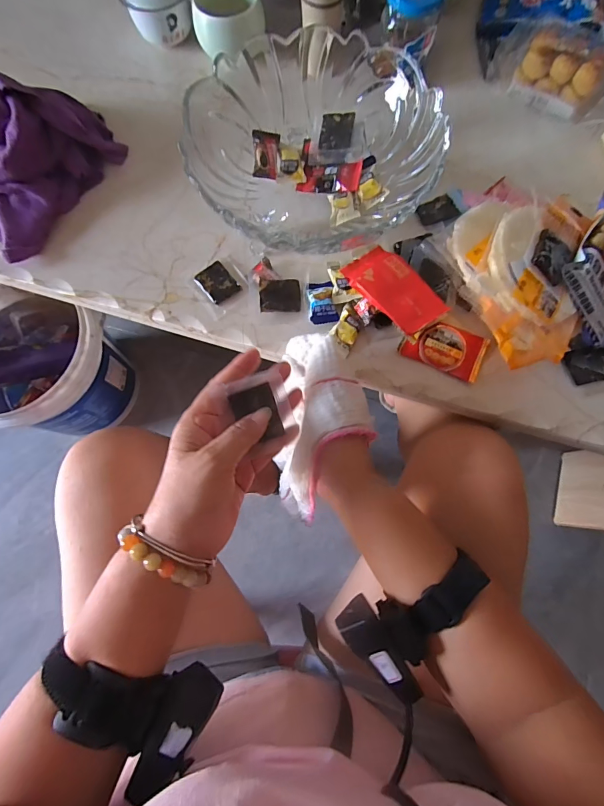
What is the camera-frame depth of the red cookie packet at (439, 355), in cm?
38.7
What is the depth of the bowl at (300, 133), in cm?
39.5
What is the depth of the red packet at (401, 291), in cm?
37.7
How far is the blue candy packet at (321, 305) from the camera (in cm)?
39.7
